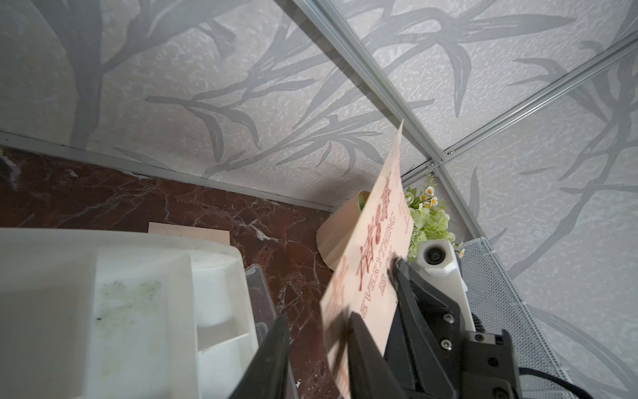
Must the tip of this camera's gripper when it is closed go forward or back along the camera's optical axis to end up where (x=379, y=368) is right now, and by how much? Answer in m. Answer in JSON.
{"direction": "back", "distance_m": 0.030}

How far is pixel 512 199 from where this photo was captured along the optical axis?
25.11 inches

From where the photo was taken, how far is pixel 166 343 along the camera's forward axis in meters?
0.164

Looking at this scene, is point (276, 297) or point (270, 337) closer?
point (270, 337)

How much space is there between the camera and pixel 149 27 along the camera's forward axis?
0.271 metres

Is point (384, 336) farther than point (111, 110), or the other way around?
point (111, 110)

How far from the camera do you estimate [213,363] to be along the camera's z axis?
17.5 cm

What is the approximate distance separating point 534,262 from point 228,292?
767 mm

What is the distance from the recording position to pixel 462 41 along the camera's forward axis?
0.421m

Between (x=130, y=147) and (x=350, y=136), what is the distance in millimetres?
453

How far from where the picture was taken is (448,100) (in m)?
0.551

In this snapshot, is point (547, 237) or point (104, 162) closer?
point (104, 162)

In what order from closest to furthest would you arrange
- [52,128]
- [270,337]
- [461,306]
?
[270,337]
[461,306]
[52,128]

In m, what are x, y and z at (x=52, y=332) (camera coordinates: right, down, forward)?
(-0.153, 0.073, 0.129)

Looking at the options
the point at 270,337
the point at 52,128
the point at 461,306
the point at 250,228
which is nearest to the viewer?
the point at 270,337

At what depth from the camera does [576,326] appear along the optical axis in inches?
20.83

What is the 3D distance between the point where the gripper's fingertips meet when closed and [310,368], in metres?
0.477

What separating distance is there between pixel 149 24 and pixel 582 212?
3.052 feet

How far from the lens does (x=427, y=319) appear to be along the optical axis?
0.568 ft

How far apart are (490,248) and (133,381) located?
0.768m

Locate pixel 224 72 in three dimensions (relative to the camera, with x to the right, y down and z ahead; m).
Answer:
(-0.143, -0.180, 0.342)

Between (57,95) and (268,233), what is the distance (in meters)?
0.405

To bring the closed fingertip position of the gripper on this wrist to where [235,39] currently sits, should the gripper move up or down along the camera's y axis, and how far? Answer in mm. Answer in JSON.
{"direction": "up", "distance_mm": 256}

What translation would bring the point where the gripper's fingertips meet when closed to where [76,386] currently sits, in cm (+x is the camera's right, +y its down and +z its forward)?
(-10.5, 2.6, 0.1)

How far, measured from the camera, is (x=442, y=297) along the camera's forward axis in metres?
0.174

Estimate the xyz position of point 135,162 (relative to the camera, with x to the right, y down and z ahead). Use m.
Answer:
(-0.343, -0.063, 0.419)

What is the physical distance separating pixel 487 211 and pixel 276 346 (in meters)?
0.791
